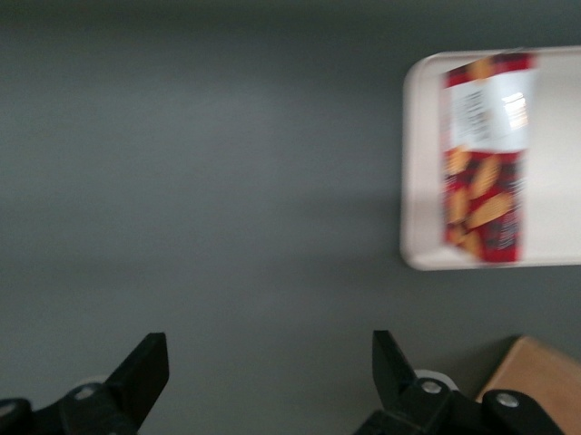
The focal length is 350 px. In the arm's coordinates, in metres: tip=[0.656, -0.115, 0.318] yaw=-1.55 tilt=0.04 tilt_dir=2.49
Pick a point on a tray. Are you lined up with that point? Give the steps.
Tray: pixel (417, 164)
Where the gripper would land: (288, 215)
Offset right in the image ~ 0.164 m
Offset up in the image ~ 0.066 m
Image right, in the arm's axes = (cos(yaw), sin(yaw)) = (cos(-1.55), sin(-1.55)) = (0.021, -1.000)
Image up, in the arm's axes = (-sin(yaw), cos(yaw)) = (1.000, 0.021)
Move = offset right * image right + offset up * image up = 0.164 * (0.021, -1.000) + 0.066 * (1.000, 0.021) = (0.069, -0.163) m
New position = tip + move = (0.656, -0.115) + (0.069, -0.163) = (0.725, -0.278) m
Distance to move = sqrt(0.069**2 + (-0.163)**2) = 0.177 m
Lined up (within 0.02 m)? 0.177 >= 0.02, so no
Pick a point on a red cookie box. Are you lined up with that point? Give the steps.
Red cookie box: pixel (486, 158)
Where the gripper would land: (288, 215)
Offset right in the image ~ 0.252 m
Offset up in the image ~ 0.074 m
Image right, in the arm's axes = (cos(yaw), sin(yaw)) = (cos(-1.55), sin(-1.55)) = (0.021, -1.000)
Image up, in the arm's axes = (-sin(yaw), cos(yaw)) = (1.000, 0.021)
Move = offset right * image right + offset up * image up = 0.252 * (0.021, -1.000) + 0.074 * (1.000, 0.021) = (0.079, -0.250) m
New position = tip + move = (0.656, -0.115) + (0.079, -0.250) = (0.735, -0.365) m
Distance to move = sqrt(0.079**2 + (-0.250)**2) = 0.262 m
Lined up (within 0.02 m)? 0.262 >= 0.02, so no
